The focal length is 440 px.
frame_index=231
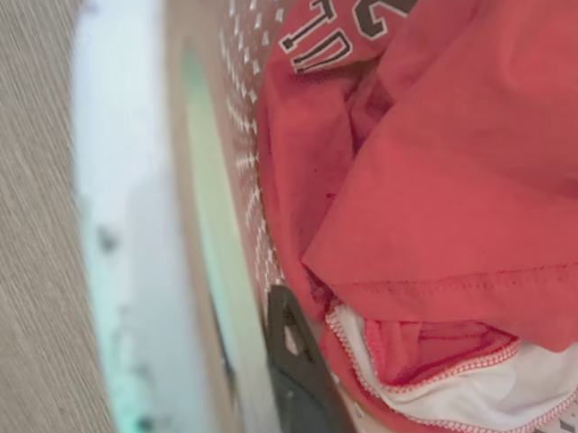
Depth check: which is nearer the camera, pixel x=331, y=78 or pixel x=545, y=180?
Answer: pixel x=545, y=180
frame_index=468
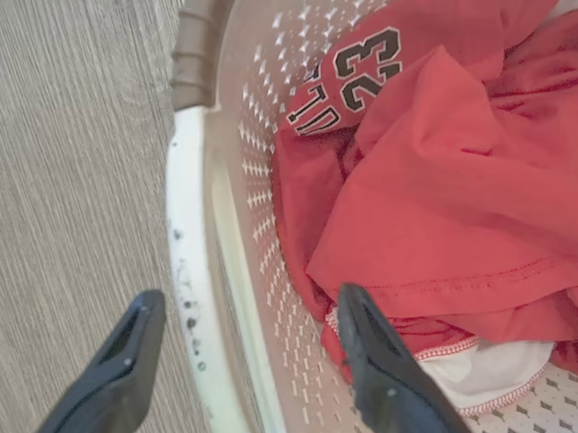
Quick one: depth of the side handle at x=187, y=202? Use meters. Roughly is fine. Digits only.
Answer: 0.10
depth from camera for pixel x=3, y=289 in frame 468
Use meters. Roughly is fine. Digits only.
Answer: 0.27
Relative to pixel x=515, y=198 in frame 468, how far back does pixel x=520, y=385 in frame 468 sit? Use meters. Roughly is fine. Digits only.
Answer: 0.04
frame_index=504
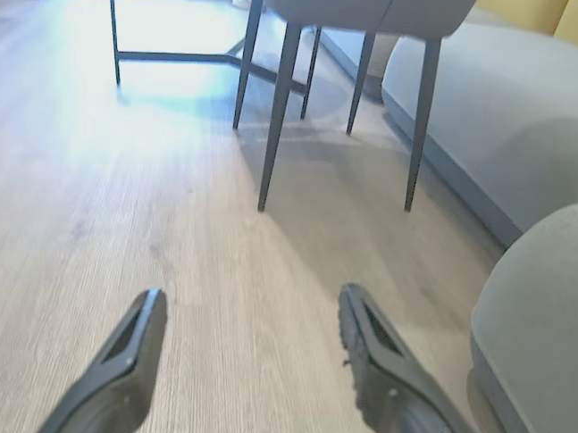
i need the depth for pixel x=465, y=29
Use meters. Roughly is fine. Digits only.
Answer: 1.38
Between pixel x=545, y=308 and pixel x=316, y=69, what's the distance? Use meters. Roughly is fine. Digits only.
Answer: 1.73
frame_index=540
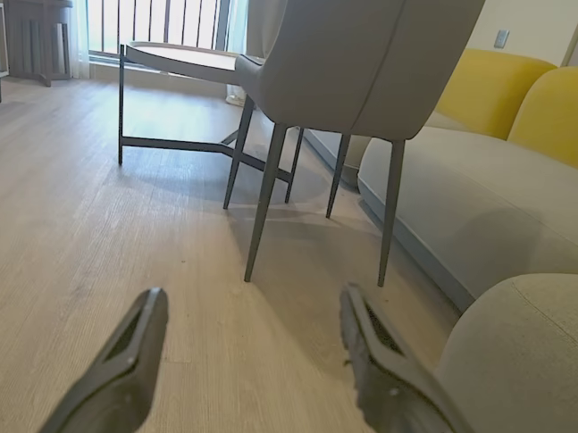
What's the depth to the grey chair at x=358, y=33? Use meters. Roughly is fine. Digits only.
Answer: 0.91
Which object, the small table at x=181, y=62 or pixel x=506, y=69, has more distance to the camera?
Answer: pixel x=506, y=69
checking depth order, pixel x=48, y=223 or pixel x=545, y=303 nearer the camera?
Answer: pixel x=545, y=303
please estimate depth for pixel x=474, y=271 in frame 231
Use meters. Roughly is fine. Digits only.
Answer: 0.14
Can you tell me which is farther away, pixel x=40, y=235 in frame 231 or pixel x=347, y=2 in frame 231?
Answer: pixel x=40, y=235 in frame 231
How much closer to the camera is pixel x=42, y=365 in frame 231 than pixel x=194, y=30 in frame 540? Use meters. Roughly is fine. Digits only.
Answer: 3.28
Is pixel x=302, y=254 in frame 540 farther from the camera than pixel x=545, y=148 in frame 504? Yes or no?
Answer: yes
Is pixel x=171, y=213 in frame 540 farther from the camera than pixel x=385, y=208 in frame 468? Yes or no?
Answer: yes
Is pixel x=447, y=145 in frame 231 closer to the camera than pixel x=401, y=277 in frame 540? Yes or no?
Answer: yes
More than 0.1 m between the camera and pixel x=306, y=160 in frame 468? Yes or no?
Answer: yes
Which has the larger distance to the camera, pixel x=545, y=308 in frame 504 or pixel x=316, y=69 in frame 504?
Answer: pixel x=316, y=69 in frame 504
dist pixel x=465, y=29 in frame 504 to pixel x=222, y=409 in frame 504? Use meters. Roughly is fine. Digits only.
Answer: 1.30
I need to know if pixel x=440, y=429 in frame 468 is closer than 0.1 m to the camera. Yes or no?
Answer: yes
